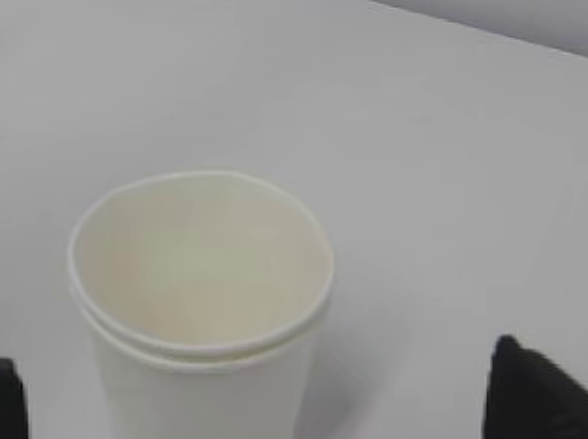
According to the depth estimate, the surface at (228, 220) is 0.297 meters from the camera.
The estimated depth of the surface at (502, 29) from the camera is 0.654 meters.
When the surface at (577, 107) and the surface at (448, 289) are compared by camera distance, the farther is the surface at (577, 107).
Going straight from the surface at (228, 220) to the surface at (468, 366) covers 0.126 meters.
